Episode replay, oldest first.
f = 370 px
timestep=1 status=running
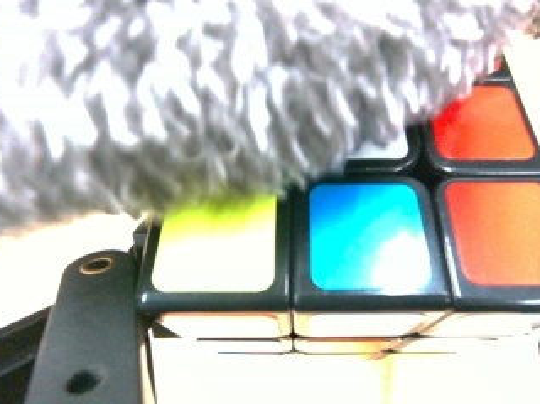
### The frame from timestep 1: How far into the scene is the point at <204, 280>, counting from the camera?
Its depth is about 63 millimetres.

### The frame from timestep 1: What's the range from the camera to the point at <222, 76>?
About 63 millimetres.

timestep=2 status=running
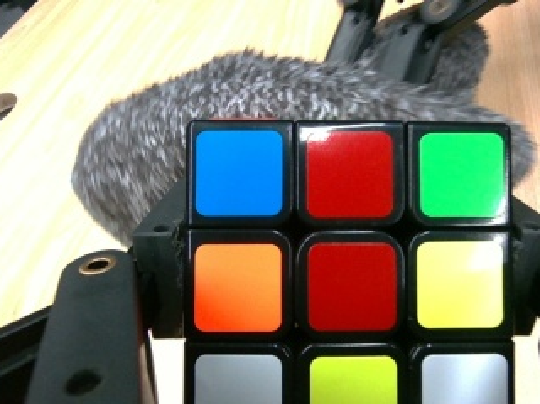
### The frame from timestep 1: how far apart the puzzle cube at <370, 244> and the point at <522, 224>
Roughly 28 millimetres.

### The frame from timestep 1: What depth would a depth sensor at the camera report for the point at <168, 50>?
Close to 62 millimetres.

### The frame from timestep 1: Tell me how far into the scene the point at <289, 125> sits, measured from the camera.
The depth is 65 millimetres.

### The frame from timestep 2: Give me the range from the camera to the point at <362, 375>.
That's 68 millimetres.

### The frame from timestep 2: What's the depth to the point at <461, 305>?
Maybe 66 millimetres.

